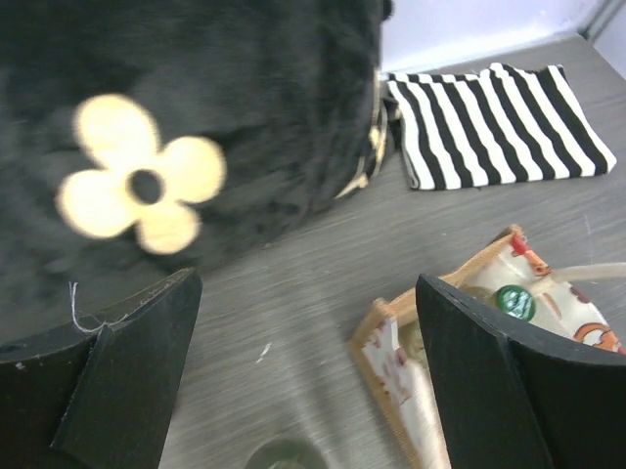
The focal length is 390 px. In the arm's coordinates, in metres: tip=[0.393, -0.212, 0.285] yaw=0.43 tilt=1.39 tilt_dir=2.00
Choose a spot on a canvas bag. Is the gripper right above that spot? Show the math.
Canvas bag: at (378, 327)
Where the gripper would land: (297, 382)
Gap right in the image ≈ 0.059 m
Gap up in the image ≈ 0.023 m
Image right, in the arm's axes = (cos(yaw), sin(yaw)) = (cos(0.43), sin(0.43)) = (0.909, 0.417)
Image up, in the arm's axes = (-sin(yaw), cos(yaw)) = (-0.417, 0.909)
Move = gap right × image right + gap up × image up = 0.059 × (0.909, 0.417) + 0.023 × (-0.417, 0.909) = (0.044, 0.046) m
New position = tip + move = (0.393, -0.212) + (0.044, 0.046) = (0.437, -0.166) m
Distance to move = √(0.044² + 0.046²) = 0.064 m
Lined up (within 0.02 m)? 0.064 ≥ 0.02, so no
